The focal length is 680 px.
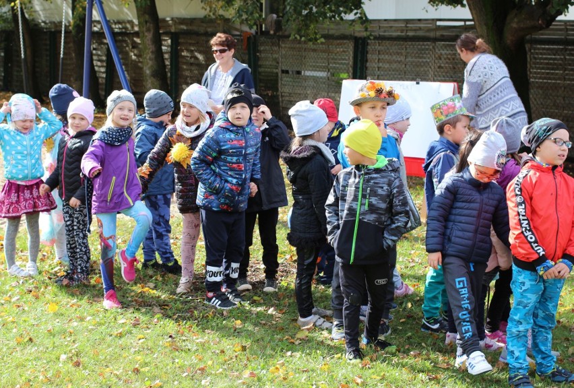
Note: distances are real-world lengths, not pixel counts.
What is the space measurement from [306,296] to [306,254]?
35 cm

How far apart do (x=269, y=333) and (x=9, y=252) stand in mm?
3144

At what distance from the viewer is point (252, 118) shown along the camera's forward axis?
614 cm

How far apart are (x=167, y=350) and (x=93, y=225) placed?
4.21 meters

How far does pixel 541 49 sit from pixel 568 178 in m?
10.2

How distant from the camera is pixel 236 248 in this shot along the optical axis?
6.05 m

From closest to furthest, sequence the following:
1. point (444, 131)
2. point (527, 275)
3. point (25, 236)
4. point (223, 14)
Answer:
point (527, 275)
point (444, 131)
point (25, 236)
point (223, 14)

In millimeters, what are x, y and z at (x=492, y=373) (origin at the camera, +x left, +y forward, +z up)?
(-1419, 4688, -1242)

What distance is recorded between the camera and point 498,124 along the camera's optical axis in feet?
16.8

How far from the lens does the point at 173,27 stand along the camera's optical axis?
19672mm

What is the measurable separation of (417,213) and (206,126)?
2.32 meters

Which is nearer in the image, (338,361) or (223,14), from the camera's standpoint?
(338,361)

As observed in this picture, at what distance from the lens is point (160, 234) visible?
22.6ft

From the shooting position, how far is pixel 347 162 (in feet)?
17.4

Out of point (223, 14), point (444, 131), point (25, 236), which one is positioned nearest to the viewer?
point (444, 131)

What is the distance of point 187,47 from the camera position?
19.4m

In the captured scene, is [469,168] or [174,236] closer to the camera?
[469,168]

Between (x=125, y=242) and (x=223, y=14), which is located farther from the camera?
(x=223, y=14)

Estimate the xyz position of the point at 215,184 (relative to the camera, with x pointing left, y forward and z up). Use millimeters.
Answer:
(597, 5641, 76)

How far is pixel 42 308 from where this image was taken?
5.99 m

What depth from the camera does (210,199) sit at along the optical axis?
5.72 meters

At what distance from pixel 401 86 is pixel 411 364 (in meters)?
5.92

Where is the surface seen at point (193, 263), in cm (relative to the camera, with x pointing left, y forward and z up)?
(88, 638, -66)
